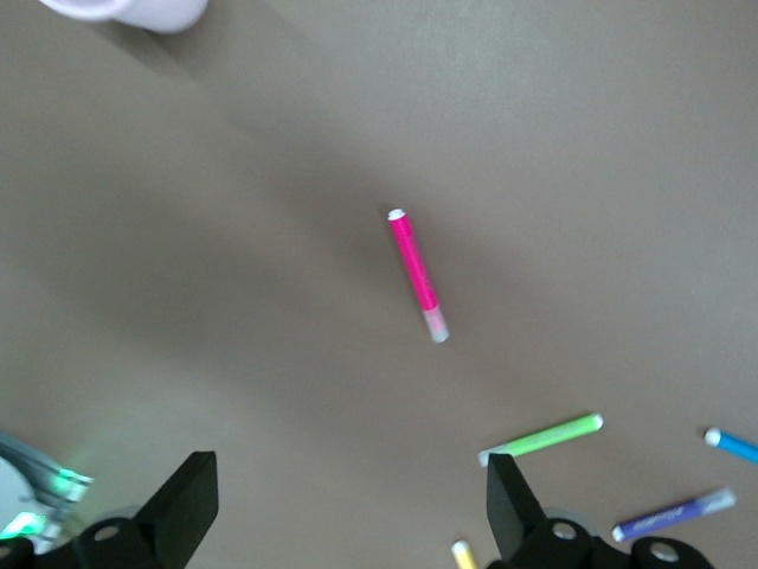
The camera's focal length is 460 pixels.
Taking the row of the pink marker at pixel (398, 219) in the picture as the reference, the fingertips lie below it.
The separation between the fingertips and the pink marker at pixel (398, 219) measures 26.2 centimetres.
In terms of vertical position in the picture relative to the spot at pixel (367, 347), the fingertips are further down.
